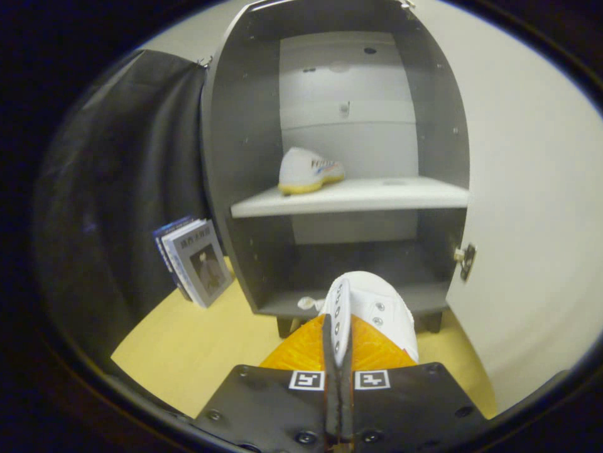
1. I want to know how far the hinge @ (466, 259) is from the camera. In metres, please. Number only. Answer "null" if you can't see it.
0.221
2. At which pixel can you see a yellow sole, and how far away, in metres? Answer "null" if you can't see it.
(298, 190), 0.296m
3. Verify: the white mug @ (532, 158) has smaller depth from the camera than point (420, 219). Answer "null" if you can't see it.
null
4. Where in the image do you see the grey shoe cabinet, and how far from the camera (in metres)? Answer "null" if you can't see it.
(246, 151), 0.324m
